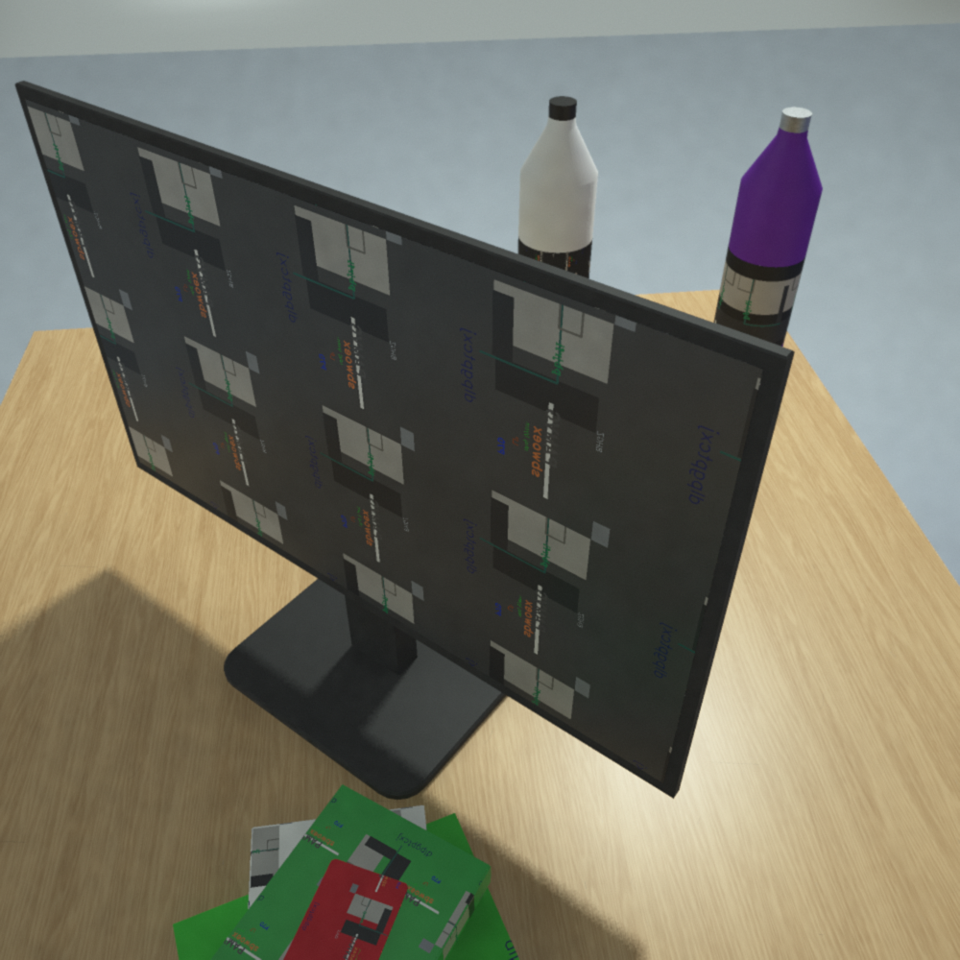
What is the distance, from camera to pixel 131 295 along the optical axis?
0.71 meters

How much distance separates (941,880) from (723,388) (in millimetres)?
476

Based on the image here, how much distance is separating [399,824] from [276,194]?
16.16 inches

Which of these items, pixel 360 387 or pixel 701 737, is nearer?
pixel 360 387

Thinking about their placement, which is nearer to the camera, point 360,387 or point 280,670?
point 360,387

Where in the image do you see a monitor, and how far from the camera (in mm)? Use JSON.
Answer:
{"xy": [420, 449], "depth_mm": 586}

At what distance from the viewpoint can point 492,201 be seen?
3.46 meters

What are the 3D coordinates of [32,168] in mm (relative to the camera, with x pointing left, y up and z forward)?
(1776, 1235, 3689)

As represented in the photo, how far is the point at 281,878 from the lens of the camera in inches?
23.47

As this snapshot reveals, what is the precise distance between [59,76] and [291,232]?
4.77m

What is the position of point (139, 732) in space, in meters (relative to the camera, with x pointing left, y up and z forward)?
(0.282, -0.209, 0.770)

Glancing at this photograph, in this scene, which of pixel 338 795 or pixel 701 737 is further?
pixel 701 737

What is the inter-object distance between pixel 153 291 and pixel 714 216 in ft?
9.85

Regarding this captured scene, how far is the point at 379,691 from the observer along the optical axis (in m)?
0.79

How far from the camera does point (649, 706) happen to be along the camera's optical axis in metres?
0.58

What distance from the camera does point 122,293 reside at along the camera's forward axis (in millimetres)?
716

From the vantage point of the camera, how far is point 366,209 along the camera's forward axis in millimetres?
500

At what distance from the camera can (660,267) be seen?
3079 millimetres
